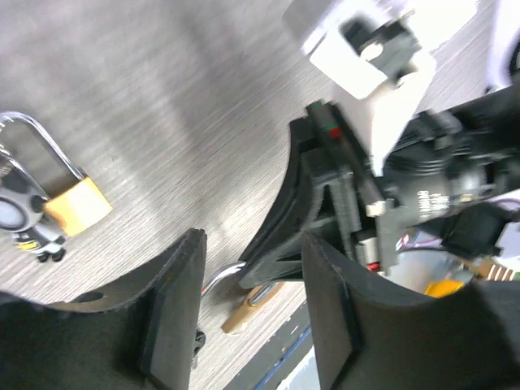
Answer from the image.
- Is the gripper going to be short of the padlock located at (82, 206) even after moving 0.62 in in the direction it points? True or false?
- true
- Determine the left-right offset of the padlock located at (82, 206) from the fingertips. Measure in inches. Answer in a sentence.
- In the left-right direction, the padlock located at (82, 206) is displaced from the claw by 4.0 in left.
